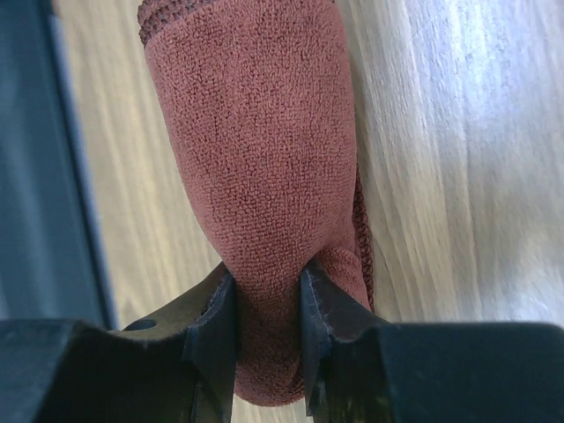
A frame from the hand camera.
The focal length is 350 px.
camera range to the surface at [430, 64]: 14 centimeters
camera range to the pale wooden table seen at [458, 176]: 14 centimeters
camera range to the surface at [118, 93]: 22 centimeters
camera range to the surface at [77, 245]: 26 centimeters
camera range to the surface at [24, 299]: 29 centimeters
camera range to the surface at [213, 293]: 10 centimeters
